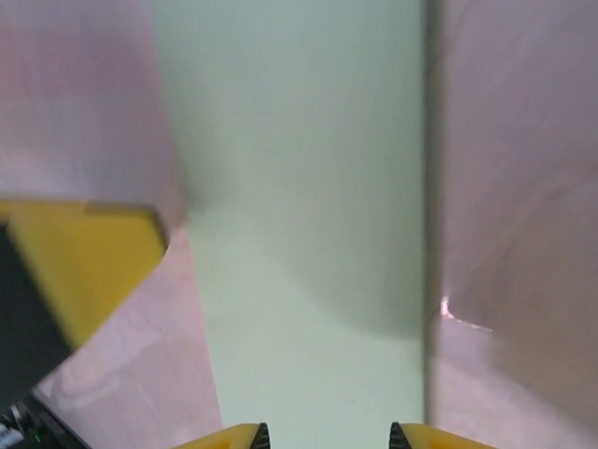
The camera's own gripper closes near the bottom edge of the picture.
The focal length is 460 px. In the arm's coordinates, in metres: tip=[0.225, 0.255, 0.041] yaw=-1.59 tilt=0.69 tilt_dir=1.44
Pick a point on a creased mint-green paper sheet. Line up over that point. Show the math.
Creased mint-green paper sheet: at (295, 90)
Where the gripper would land: (412, 371)
Error right in the image ~ -0.036 m
Error up in the image ~ 0.067 m
Image right, in the arm's axes = (cos(yaw), sin(yaw)) = (cos(-1.59), sin(-1.59)) = (-0.019, -1.000)
Image up, in the arm's axes = (-sin(yaw), cos(yaw)) = (1.000, -0.019)
Move = error right * image right + error up * image up = -0.036 * (-0.019, -1.000) + 0.067 * (1.000, -0.019) = (0.068, 0.035) m
Goal = tip + move = (0.225, 0.255) + (0.068, 0.035) = (0.293, 0.290) m
Length of the move = sqrt(0.068**2 + 0.035**2) = 0.076 m
Lined up before moving (within 0.02 m)? 0.076 >= 0.02, so no
